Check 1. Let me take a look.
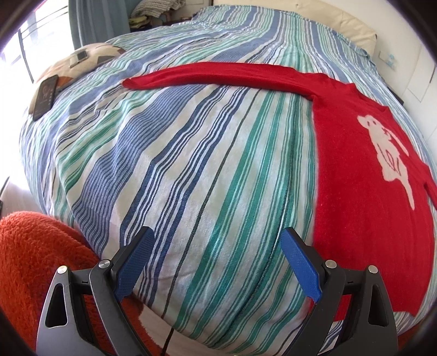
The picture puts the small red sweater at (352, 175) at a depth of 13.8 cm.
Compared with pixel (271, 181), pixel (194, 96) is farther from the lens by 6.0 cm.
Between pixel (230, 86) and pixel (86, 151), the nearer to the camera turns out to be pixel (86, 151).
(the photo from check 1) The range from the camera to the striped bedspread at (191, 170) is 14.4 cm.
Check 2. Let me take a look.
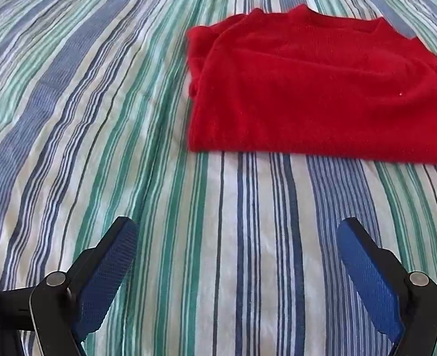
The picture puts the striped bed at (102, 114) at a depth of 25.7 cm.
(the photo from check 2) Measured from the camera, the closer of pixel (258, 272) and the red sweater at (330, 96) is pixel (258, 272).
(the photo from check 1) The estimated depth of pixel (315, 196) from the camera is 13.5 cm.
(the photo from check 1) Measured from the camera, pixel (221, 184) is 13.8 cm away.
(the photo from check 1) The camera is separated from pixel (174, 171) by 14.3 cm.
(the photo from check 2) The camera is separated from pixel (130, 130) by 24.8 cm.
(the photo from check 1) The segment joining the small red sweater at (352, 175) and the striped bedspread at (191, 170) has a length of 16.9 cm.
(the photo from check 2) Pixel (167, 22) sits 34.5 cm from the camera.
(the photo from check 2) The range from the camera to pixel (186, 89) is 27.6 cm.
